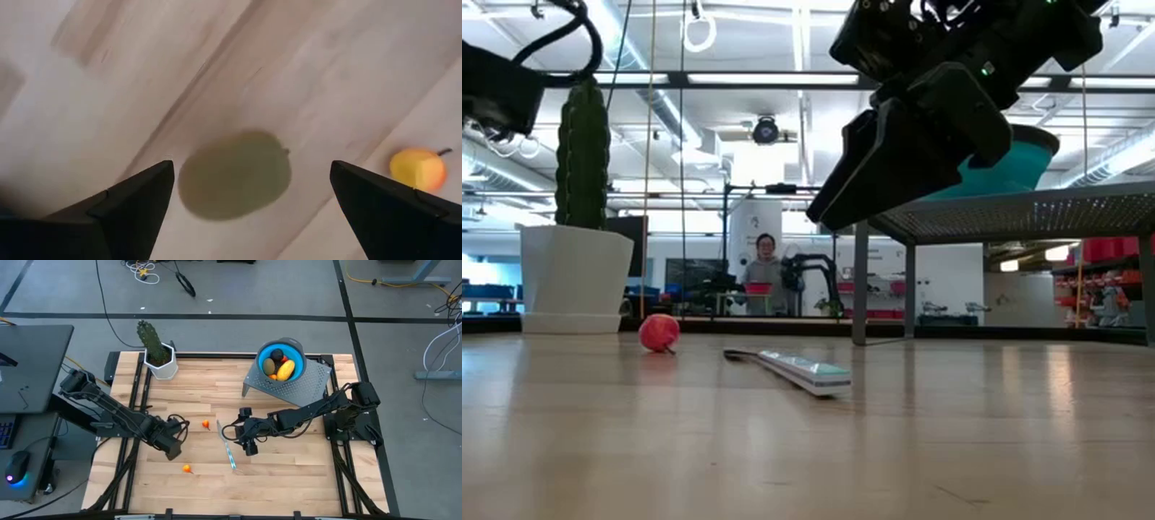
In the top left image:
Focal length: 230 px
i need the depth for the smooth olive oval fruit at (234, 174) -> approximately 17.8 cm
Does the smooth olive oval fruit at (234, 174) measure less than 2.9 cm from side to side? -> no
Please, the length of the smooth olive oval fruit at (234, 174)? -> approximately 9.1 cm
